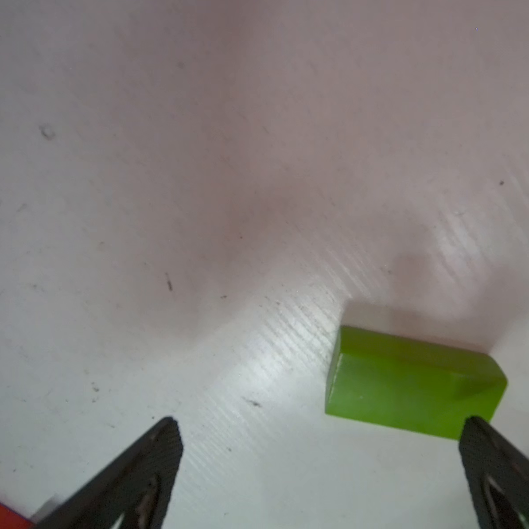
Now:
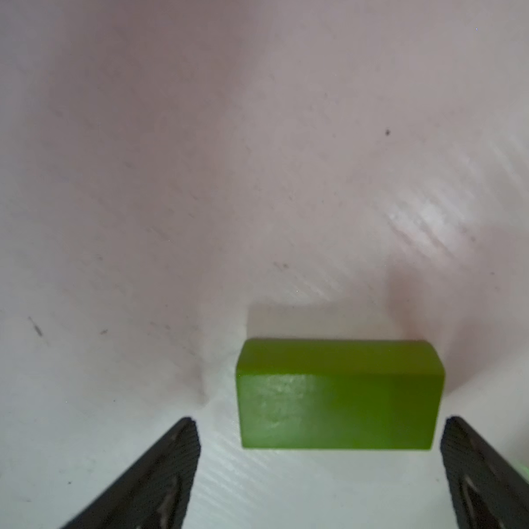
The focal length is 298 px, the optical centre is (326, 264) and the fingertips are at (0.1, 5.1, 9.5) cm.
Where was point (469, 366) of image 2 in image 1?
[520, 381]
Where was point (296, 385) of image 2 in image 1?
[378, 369]
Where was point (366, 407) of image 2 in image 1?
[433, 397]
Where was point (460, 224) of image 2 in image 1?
out of view
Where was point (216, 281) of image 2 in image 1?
[330, 273]
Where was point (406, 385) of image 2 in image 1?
[471, 386]
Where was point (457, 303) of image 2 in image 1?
[521, 328]
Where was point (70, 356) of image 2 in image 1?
[189, 311]
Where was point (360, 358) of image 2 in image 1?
[436, 357]
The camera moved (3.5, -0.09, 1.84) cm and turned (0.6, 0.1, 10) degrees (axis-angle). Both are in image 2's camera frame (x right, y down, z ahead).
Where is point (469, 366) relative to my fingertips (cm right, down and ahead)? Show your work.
Same point in image 1: (520, 381)
Lens distortion: small
Without the rotation = (520, 381) rotated by (-0.6, -0.1, -10) degrees = (538, 349)
Disparity in x = 538 - 469 = 69 px
Pixels from centre = 538 - 326 = 212 px
Depth = (focal length × move right - pixels from centre × move ahead) / disparity = (298 × 3.5 - 212 × 1.84) / 69 = (1043 - 390.08) / 69 = 652.92 / 69 = 9.5 cm
Right of the camera ≈ 4.6 cm
Down from the camera ≈ 3.0 cm
From the fingertips = (right, down, depth) - fingertips = (4.6, 3.0, 9.5) - (0.1, 5.1, 9.5) = (4.5, -2.1, 0.0) cm
Between the fingers? no
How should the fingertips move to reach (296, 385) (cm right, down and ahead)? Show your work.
Same point in image 1: (378, 369)
Lens distortion: small
Without the rotation = (378, 369) rotated by (-0.6, -0.1, -10) degrees = (395, 362)
Disparity in x = 395 - 296 = 99 px
Pixels from centre = 395 - 326 = 69 px
Depth = (focal length × move right - pixels from centre × move ahead) / disparity = (298 × 3.5 - 69 × 1.84) / 99 = (1043 - 126.96) / 99 = 916.04 / 99 = 9.3 cm
Right of the camera ≈ -0.9 cm
Down from the camera ≈ 3.5 cm
From the fingertips = (right, down, depth) - fingertips = (-0.9, 3.5, 9.3) - (0.1, 5.1, 9.5) = (-1.0, -1.6, -0.2) cm
Between the fingers? maybe
